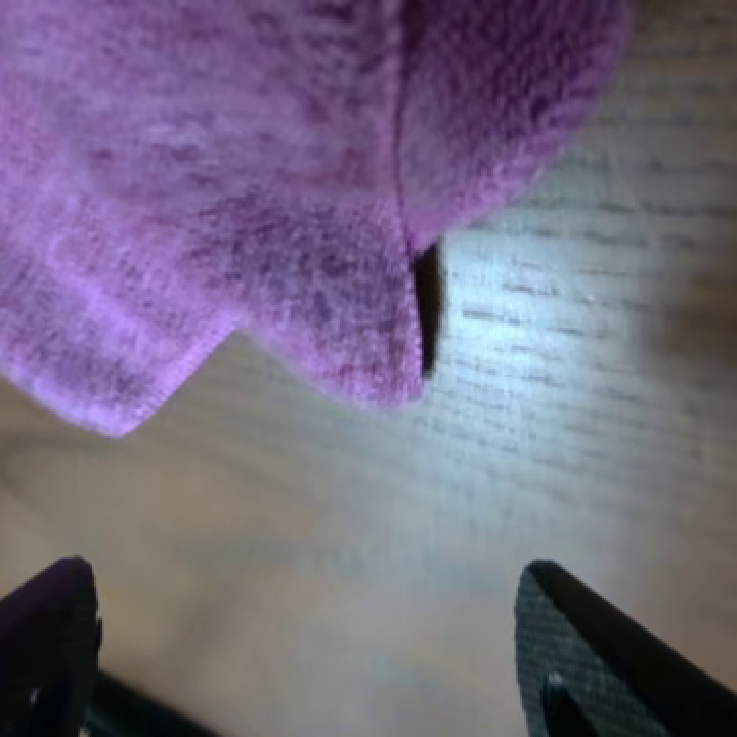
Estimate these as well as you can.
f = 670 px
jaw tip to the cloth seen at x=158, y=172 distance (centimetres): 7.7
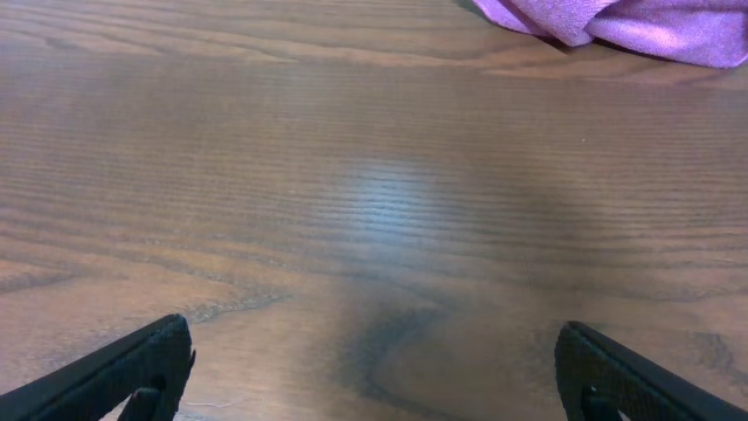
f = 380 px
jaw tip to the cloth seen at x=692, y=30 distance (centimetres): 32.3
